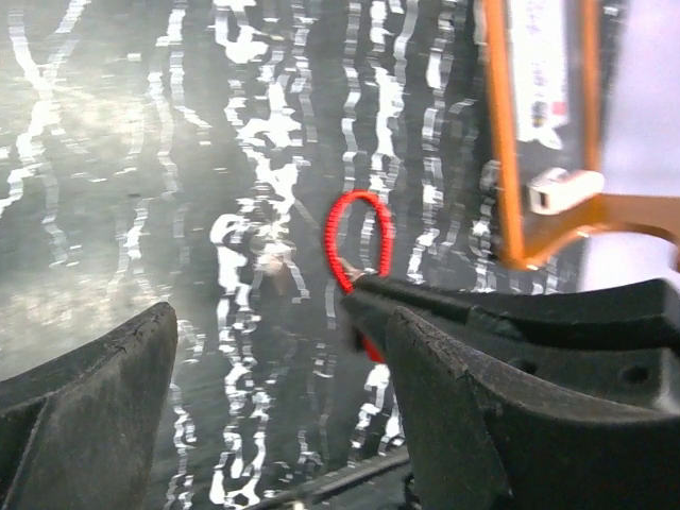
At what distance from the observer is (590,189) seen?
48.0cm

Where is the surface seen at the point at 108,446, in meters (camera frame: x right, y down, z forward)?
(-0.048, 0.040, 0.089)

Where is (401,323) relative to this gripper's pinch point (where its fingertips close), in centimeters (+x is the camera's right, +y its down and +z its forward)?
(3.7, 0.1, -1.2)

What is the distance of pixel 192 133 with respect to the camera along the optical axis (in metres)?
0.26

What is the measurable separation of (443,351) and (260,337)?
0.746 feet

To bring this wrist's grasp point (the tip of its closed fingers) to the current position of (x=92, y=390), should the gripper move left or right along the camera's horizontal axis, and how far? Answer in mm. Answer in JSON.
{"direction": "left", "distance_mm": 27}

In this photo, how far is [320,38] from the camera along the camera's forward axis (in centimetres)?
31.1

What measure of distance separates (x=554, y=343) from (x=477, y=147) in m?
0.30

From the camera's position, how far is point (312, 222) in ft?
1.08

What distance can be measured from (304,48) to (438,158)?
6.39 inches

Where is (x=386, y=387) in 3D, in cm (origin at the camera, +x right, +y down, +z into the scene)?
(4.0, 11.8, 41.5)

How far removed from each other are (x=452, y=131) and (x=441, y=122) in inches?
0.65

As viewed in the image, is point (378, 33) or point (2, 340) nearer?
point (2, 340)

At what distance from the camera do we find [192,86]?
25.7 cm

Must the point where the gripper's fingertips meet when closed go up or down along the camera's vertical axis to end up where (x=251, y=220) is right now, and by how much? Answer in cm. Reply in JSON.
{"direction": "up", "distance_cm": 4.2}

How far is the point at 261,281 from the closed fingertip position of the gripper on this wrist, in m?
0.16

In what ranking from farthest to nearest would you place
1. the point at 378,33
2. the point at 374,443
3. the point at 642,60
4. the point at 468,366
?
1. the point at 642,60
2. the point at 374,443
3. the point at 378,33
4. the point at 468,366

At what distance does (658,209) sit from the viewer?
19.61 inches

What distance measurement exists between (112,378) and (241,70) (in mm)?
231

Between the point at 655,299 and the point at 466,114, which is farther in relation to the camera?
the point at 466,114

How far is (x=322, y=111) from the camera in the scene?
0.32 metres

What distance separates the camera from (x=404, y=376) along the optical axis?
0.431 ft

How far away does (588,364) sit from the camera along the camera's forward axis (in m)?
0.16

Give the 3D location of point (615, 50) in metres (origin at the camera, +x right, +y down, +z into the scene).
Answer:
(0.338, -0.253, 0.607)

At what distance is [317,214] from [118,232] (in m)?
0.14

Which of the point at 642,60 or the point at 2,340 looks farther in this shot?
the point at 642,60

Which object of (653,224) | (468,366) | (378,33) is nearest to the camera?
(468,366)
